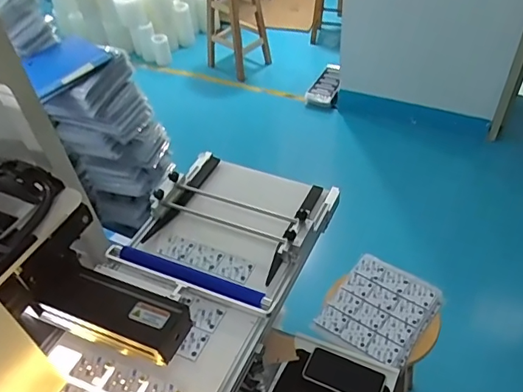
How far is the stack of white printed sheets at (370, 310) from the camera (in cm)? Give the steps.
Edge pixels: (338, 288), (419, 336)
True size ≈ 22.8 cm
Apparent size = √((419 − 338)² + (336 − 288)²) = 94 px
Focal length ≈ 480 px
Distance from the camera = focal length × true size / apparent size = 480 × 22.8 / 94 = 116.4 cm
